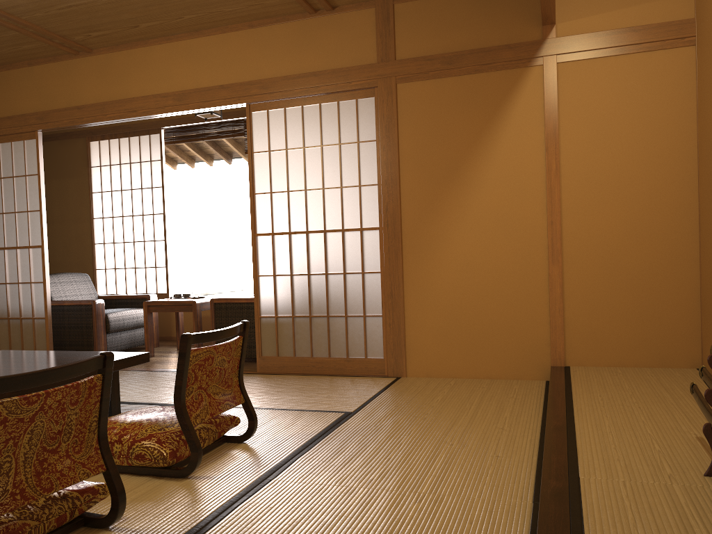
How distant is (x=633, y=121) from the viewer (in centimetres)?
361

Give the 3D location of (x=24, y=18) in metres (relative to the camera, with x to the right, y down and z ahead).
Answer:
(-2.23, -1.76, 4.15)

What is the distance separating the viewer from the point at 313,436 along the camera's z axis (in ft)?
9.21

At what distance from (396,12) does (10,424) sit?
3.44 meters

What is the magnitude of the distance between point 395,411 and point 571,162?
1.85 meters

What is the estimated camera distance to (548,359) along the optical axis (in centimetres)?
382

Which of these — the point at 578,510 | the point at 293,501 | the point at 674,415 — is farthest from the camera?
the point at 674,415

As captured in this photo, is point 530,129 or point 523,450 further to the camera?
point 530,129

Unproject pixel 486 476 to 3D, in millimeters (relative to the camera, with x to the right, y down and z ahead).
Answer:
(468, 708, 2214)

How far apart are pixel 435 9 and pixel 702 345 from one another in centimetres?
261

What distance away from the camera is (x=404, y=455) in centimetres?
248

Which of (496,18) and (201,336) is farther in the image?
(496,18)

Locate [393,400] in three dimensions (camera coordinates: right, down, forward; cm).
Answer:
(21, 68, 344)

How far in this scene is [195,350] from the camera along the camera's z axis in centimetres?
235

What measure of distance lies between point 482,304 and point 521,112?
122 centimetres

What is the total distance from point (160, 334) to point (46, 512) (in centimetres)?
508

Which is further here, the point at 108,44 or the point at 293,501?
the point at 108,44

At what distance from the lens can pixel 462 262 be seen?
3.96 metres

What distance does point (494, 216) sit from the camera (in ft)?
12.8

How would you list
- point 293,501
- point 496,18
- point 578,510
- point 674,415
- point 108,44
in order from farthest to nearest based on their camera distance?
point 108,44 > point 496,18 > point 674,415 > point 293,501 > point 578,510

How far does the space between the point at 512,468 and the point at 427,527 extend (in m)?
0.60

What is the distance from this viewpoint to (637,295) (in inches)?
144

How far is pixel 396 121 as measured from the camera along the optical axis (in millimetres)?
4049
